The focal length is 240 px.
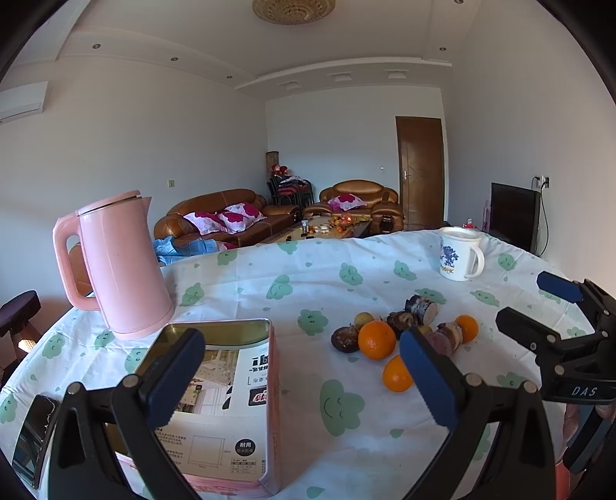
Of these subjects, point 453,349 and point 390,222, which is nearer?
point 453,349

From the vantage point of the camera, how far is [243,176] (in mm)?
3822

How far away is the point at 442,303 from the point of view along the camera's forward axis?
1.123 ft

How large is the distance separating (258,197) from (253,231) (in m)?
1.460

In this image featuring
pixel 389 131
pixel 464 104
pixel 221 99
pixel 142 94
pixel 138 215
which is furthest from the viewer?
pixel 389 131

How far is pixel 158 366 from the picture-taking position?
2.80 inches

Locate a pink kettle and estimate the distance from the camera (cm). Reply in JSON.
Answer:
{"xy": [119, 265], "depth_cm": 28.0}

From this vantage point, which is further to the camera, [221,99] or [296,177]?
[296,177]

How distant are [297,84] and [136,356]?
4.603 meters

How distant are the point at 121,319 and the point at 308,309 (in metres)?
0.315

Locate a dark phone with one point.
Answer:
[32, 434]

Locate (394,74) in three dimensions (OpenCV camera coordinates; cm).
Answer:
(154.9, -315.5, 274.4)

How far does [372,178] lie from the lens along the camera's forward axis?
13.069 ft

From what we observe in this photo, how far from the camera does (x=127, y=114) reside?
5.543ft

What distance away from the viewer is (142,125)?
1.919 meters

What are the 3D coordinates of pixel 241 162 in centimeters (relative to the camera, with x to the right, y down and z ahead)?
(-104.3, -173.7, 372.6)

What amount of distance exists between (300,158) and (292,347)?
14.952ft

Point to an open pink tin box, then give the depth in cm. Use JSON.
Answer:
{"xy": [216, 400], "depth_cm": 20.7}

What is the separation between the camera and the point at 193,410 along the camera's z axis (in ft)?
0.623

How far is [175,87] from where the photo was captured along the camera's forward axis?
85.47 inches
